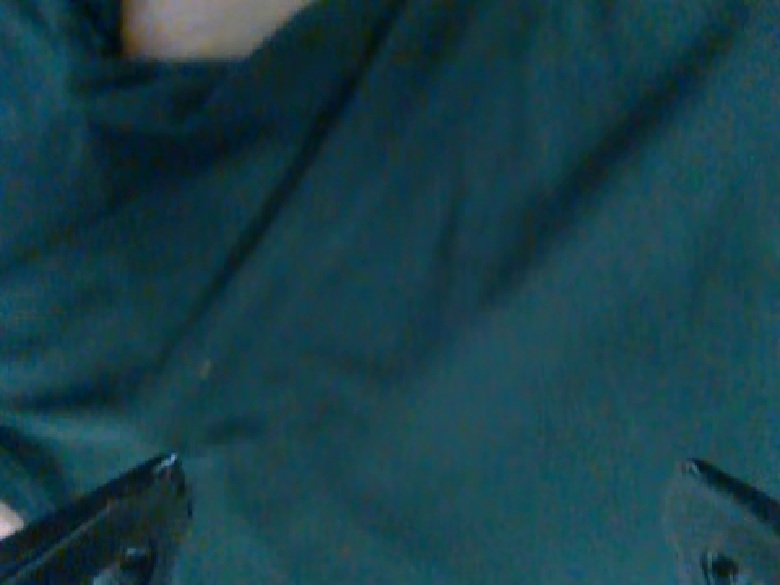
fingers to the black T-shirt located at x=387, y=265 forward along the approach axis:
17.1 cm
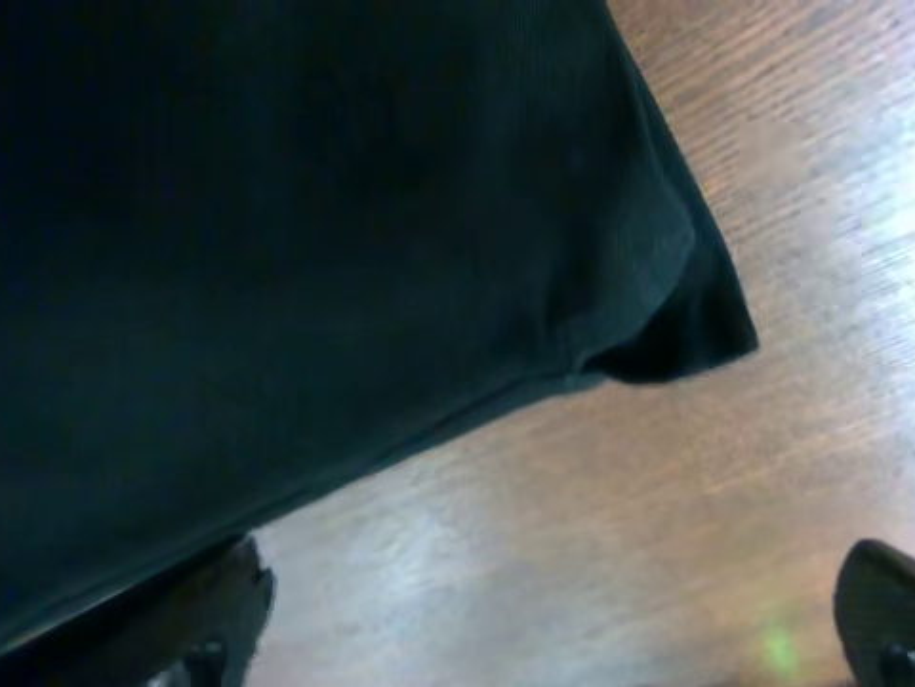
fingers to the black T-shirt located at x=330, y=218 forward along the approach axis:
8.1 cm
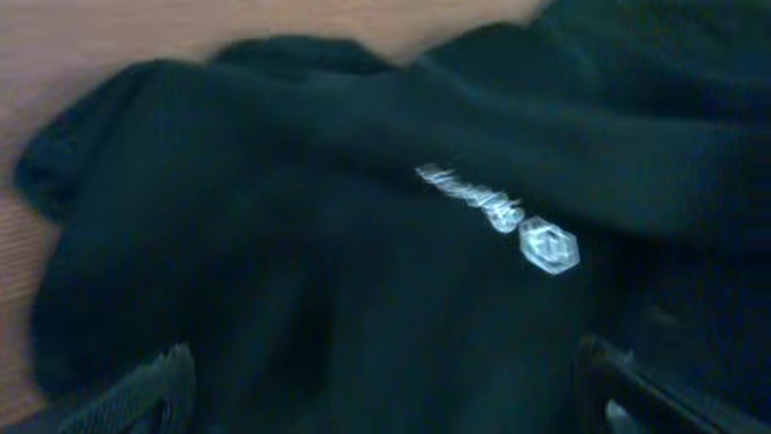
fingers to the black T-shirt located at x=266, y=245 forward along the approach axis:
6.1 cm
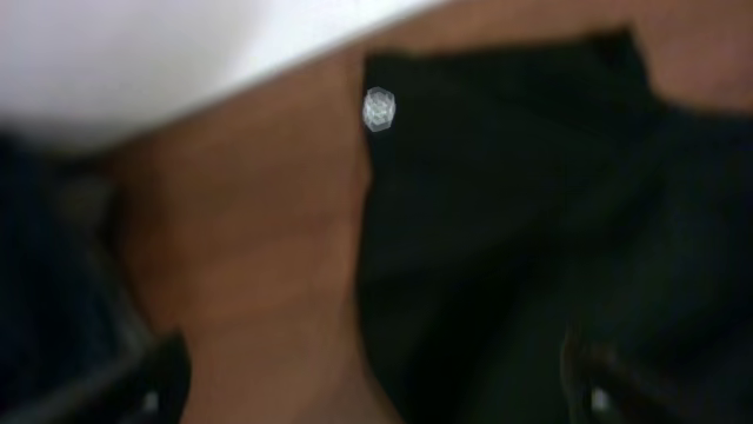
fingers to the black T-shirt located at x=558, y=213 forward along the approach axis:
10.8 cm
